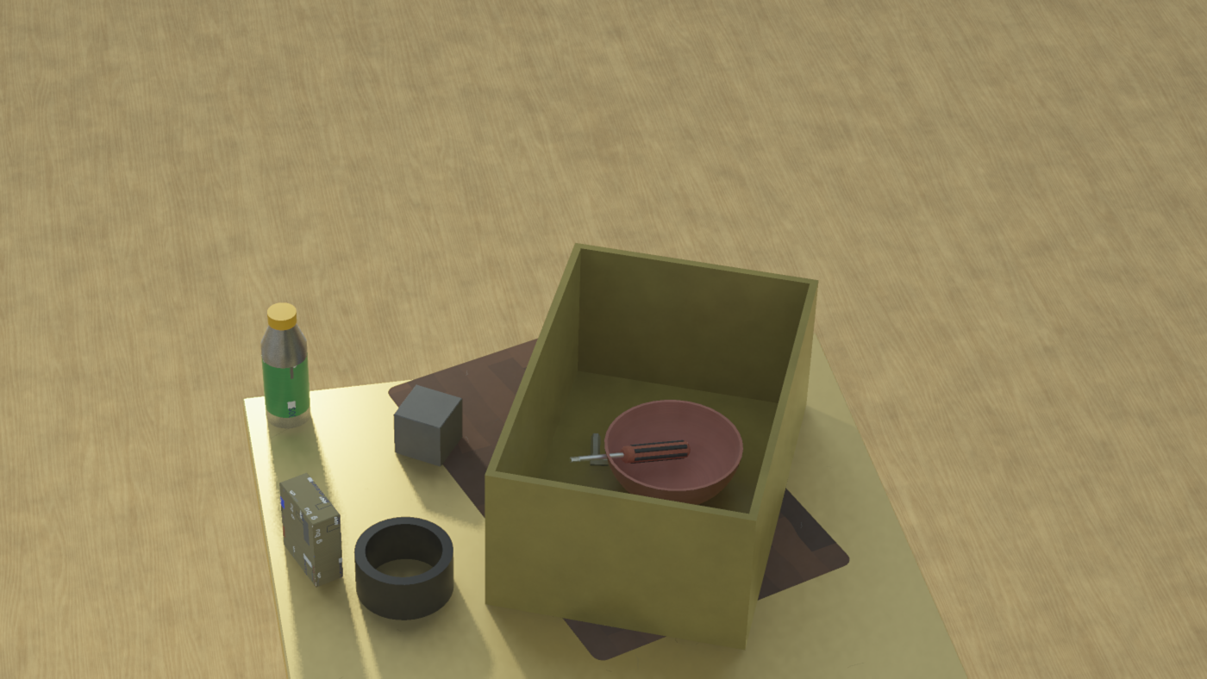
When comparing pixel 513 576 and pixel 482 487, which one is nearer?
pixel 513 576

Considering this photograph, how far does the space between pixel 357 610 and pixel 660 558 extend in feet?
1.02

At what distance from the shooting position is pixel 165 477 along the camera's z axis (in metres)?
3.93

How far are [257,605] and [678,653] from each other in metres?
1.34

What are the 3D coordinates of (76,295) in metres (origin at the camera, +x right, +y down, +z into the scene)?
(-0.867, -0.073, 4.276)

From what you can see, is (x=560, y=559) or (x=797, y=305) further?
(x=797, y=305)

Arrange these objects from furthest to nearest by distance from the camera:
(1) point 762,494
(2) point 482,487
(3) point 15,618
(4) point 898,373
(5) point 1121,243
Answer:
(5) point 1121,243
(4) point 898,373
(3) point 15,618
(2) point 482,487
(1) point 762,494

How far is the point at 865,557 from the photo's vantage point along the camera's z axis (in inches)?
103.38

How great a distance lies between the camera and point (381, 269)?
4352 mm

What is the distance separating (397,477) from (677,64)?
229.7cm

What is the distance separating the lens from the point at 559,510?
2.46 metres

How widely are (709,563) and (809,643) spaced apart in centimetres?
14.8

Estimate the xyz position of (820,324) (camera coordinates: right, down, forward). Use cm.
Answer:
(35.6, -2.5, 426.8)

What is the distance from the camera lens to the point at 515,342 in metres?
4.21

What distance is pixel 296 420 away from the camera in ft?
9.03

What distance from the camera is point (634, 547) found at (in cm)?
246.7

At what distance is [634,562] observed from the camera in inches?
97.59

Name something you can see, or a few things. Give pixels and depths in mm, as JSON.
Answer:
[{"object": "bottle", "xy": [285, 369], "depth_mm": 2706}, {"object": "hex key", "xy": [597, 451], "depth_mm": 2723}]
